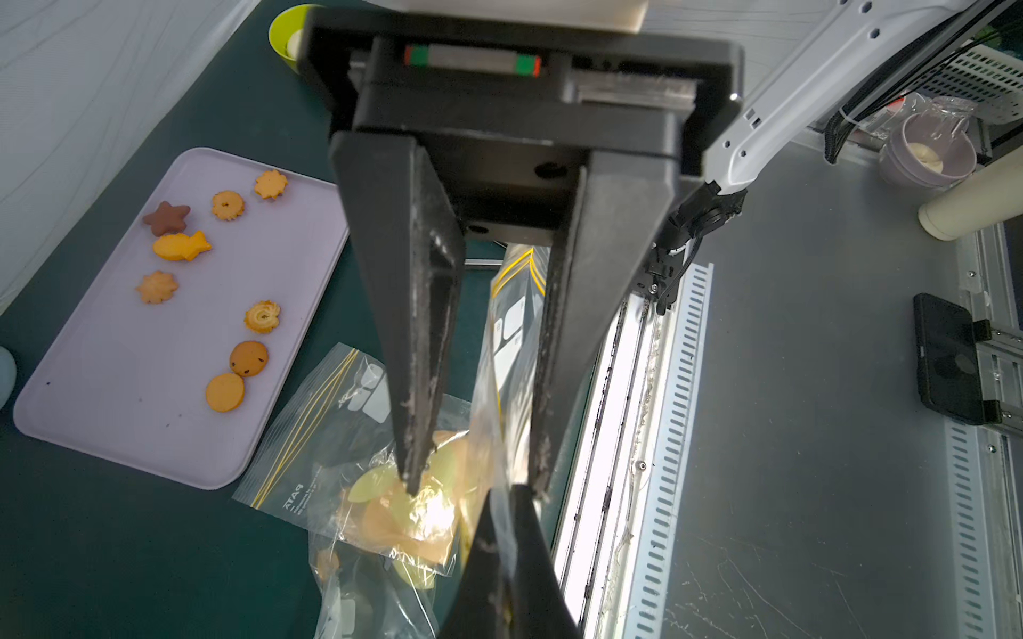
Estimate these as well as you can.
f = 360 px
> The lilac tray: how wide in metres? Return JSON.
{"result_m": 0.277}
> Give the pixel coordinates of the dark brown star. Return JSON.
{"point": [166, 216]}
